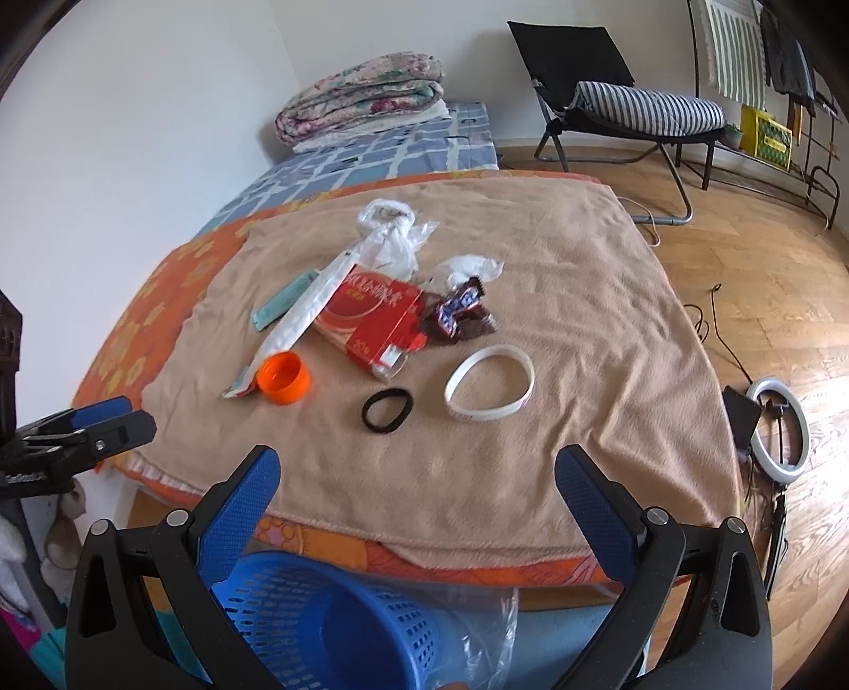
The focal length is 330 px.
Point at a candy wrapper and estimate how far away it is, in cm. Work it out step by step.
Pixel: (455, 317)
Edge pixels: (421, 327), (482, 305)
Span in the image = sqrt((482 - 421)**2 + (327 - 305)**2) = 65 px
Physical span ~ 5.5 cm
Distance = focal length * physical span / span in the image = 330 * 5.5 / 65 = 27.9 cm
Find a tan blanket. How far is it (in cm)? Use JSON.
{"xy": [446, 492], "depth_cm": 20.9}
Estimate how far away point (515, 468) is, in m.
0.209
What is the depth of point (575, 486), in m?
0.089
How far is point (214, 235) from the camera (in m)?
0.710
